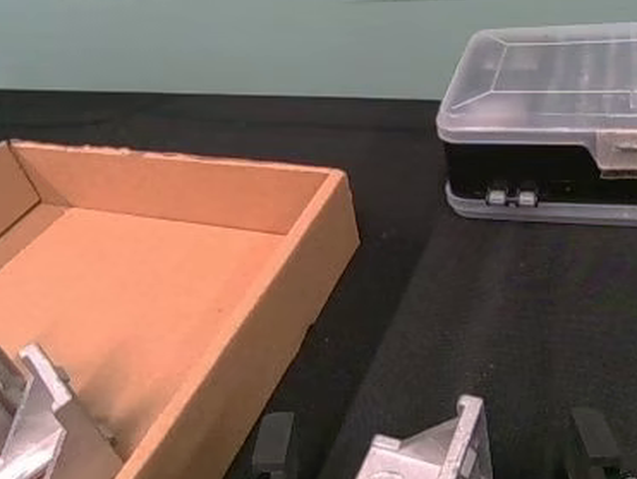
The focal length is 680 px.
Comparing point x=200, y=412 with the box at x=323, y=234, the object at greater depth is the box at x=323, y=234.
